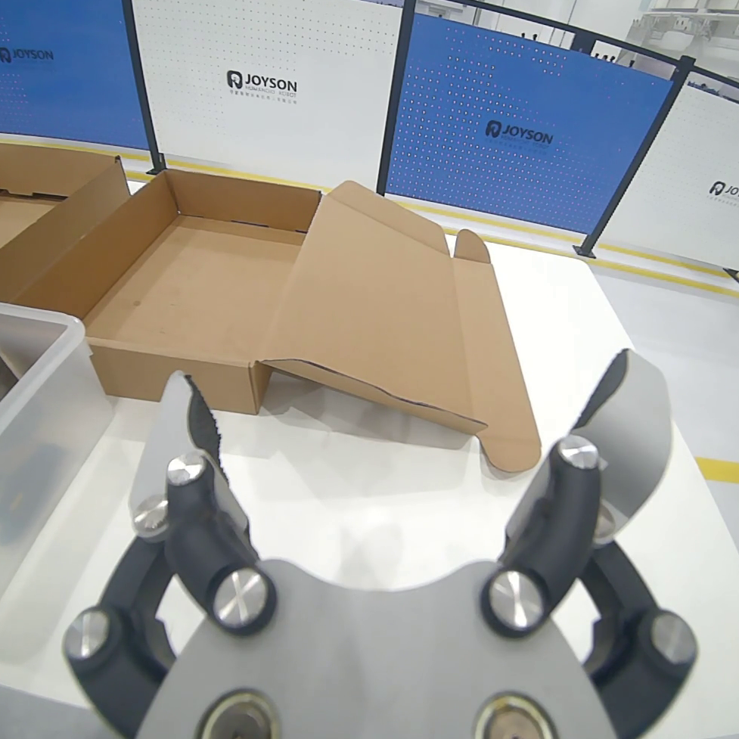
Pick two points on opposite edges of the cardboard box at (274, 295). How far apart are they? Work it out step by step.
Physical span ≈ 47.7 cm
Edges: (63, 255), (512, 342)
Span in pixels = √((512 − 63)² + (342 − 255)²) = 457 px
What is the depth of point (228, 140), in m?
2.208
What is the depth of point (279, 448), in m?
0.296
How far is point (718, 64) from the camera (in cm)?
213.3
